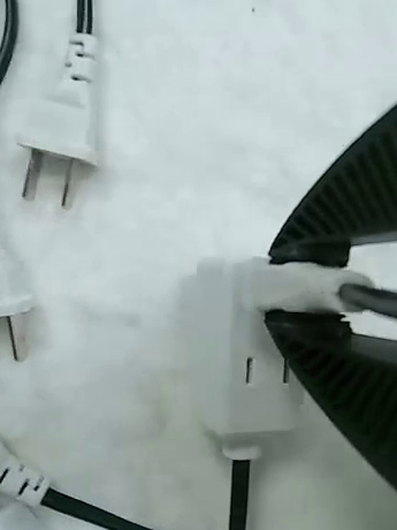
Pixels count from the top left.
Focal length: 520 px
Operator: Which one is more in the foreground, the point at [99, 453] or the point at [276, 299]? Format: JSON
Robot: {"value": "point at [276, 299]"}
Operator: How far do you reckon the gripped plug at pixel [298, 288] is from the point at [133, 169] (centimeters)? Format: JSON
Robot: {"value_cm": 6.2}
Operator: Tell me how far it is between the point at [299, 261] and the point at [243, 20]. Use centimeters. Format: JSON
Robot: {"value_cm": 7.6}
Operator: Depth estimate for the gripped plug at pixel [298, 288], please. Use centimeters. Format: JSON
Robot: {"value_cm": 12.1}
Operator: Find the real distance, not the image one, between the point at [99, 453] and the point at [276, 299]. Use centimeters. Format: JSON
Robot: {"value_cm": 7.2}
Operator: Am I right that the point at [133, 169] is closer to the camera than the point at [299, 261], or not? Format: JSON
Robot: {"value": false}
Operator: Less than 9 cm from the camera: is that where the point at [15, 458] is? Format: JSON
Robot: {"value": false}
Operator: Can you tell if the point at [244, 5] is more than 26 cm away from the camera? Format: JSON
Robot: {"value": false}
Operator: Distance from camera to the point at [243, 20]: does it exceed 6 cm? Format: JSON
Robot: {"value": true}
